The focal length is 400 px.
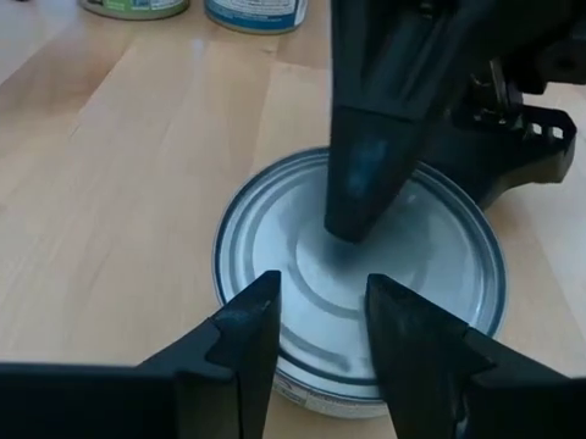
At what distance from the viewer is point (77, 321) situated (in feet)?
0.406

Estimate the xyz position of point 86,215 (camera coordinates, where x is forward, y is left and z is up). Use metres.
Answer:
(0.151, 0.081, 0.002)

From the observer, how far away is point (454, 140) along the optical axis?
0.557 feet

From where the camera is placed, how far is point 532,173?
0.164m

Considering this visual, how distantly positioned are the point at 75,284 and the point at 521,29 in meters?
0.156

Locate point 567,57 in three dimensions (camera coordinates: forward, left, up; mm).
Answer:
(136, -93, 55)

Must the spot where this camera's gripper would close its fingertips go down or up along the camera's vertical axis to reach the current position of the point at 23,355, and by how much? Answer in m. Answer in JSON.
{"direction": "down", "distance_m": 0.021}

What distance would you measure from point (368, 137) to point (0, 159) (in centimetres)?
15.4

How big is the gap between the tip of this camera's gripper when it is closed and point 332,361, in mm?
19

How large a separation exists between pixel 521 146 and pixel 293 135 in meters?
0.102

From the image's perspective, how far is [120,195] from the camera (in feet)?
0.524

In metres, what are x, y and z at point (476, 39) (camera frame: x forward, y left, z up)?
(0.098, -0.045, 0.044)

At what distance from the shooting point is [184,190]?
16.7 centimetres

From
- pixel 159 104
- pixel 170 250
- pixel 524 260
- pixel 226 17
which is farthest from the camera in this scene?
pixel 226 17

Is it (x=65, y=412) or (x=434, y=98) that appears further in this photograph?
(x=434, y=98)

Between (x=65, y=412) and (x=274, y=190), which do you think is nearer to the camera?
(x=65, y=412)

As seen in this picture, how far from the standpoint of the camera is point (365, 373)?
3.85 inches

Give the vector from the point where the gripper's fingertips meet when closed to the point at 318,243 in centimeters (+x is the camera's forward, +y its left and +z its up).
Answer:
(0.9, 0.0, 1.3)

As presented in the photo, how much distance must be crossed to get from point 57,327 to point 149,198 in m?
0.061

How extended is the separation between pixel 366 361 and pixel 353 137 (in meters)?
0.059

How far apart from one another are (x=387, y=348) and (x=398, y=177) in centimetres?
4.6

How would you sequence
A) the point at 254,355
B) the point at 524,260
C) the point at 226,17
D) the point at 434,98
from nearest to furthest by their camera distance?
1. the point at 254,355
2. the point at 434,98
3. the point at 524,260
4. the point at 226,17

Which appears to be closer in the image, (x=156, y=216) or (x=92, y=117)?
(x=156, y=216)

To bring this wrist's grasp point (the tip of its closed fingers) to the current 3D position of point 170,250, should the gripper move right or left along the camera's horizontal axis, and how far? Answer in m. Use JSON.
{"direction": "left", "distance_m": 0.053}

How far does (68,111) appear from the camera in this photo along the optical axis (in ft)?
0.617

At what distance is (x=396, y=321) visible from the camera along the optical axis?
0.083 meters

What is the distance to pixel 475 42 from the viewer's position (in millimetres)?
98
